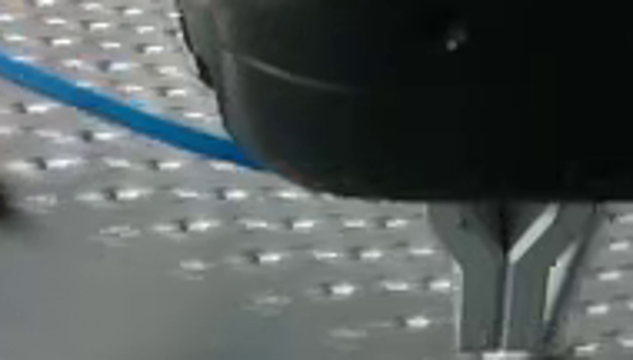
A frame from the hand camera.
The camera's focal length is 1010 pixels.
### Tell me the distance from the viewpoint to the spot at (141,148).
28.6 centimeters.

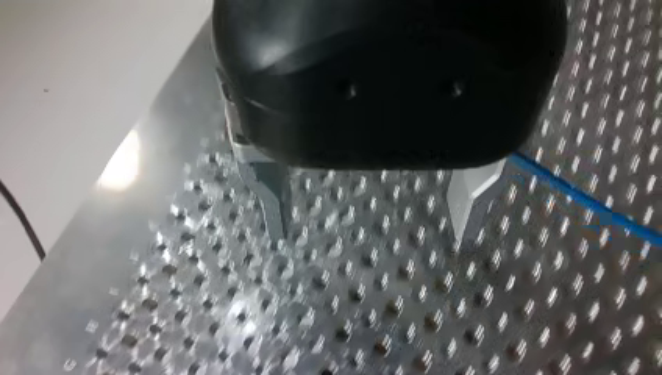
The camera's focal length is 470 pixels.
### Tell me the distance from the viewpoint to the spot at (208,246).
26.7 centimeters.

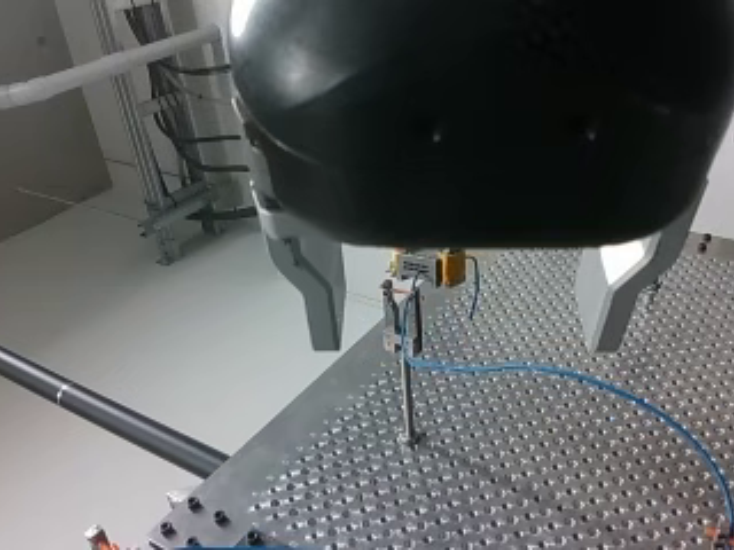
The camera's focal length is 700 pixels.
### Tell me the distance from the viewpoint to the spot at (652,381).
67.6 centimeters.

